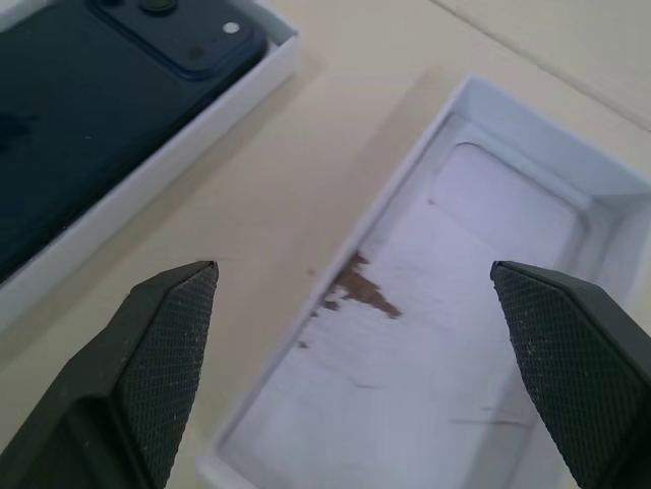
The surface at [601, 209] is how far from the camera?
=> approx. 0.191 metres
Quick sanity check: the surface at [265, 209] more than 0.42 metres out from the camera?
=> no
Distance, the surface at [493, 130] to the surface at [602, 351]?
=> approx. 0.159 metres
Please compare the surface at [553, 180] and the surface at [74, 286] and say which is nearer to the camera.
=> the surface at [74, 286]
Relative to the surface at [364, 260], how far back does the surface at [493, 130] sit?
=> approx. 0.028 metres
How far is the surface at [602, 351] from me, looking through this camera?
=> approx. 0.064 metres
